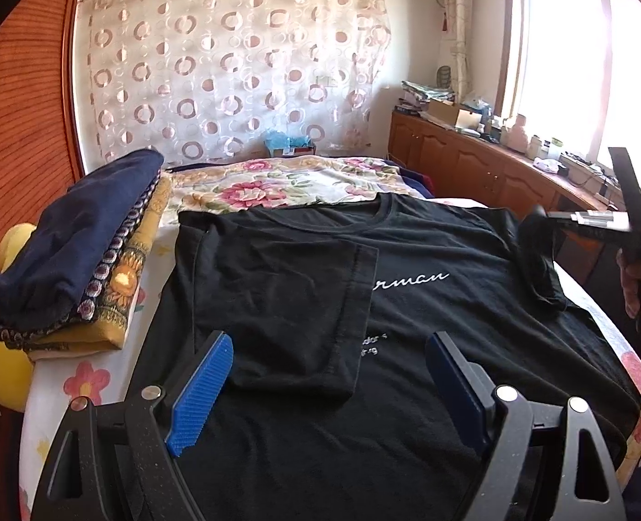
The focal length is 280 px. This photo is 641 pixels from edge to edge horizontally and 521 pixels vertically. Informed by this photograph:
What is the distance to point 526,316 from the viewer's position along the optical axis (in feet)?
0.764

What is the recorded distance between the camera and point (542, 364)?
0.627 ft

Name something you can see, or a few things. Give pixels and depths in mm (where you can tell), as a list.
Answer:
- black T-shirt [427,322]: 236 mm
- sleeve [536,262]: 270 mm
- yellow cushion [2,367]

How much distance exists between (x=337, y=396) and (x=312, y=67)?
2.050 metres

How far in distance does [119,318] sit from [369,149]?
7.379 feet

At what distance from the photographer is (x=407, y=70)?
1815 millimetres

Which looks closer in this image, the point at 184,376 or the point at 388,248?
the point at 184,376

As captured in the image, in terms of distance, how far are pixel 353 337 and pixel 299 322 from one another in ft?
0.148

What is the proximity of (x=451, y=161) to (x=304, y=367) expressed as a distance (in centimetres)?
175.5

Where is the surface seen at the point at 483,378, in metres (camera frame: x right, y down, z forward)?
(0.052, 0.038, 0.075)

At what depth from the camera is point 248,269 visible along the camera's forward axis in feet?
0.916

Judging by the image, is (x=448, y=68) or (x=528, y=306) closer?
(x=528, y=306)

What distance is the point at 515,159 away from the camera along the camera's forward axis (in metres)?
1.128

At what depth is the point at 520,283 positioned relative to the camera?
0.910ft

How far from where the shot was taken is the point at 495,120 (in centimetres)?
143.3

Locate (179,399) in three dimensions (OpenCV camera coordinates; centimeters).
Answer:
(-4.2, 4.1, 6.9)

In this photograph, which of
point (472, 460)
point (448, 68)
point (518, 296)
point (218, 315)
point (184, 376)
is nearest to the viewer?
point (184, 376)

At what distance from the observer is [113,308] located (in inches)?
7.12
